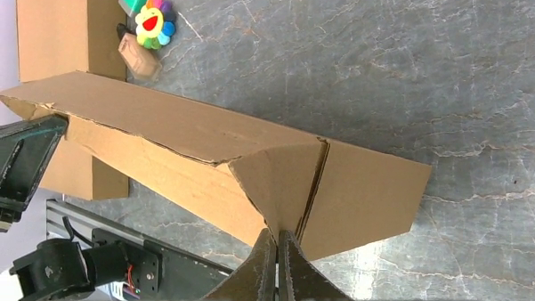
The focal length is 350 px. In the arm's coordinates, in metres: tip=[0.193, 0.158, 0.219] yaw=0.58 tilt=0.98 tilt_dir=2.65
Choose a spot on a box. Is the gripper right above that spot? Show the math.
Box: pixel (247, 173)
Spot straight below the gripper: (312, 226)
Gap right in the picture ≈ 0.003 m
Gap up in the picture ≈ 0.027 m
Picture right, in the arm's axes = (cos(yaw), sin(yaw)) = (cos(0.58), sin(0.58)) = (0.836, 0.548)
Picture up, in the arm's axes = (-sin(yaw), cos(yaw)) = (-0.548, 0.836)
Move = gap right × picture right + gap up × picture up = 0.003 × (0.836, 0.548) + 0.027 × (-0.548, 0.836) = (-0.012, 0.024) m
Target = tip + move = (0.193, 0.158) + (-0.012, 0.024) = (0.181, 0.182) m
Distance to move = √((-0.012)² + 0.024²) = 0.027 m
Lined up (within 0.02 m)? 0.027 ≥ 0.02, so no
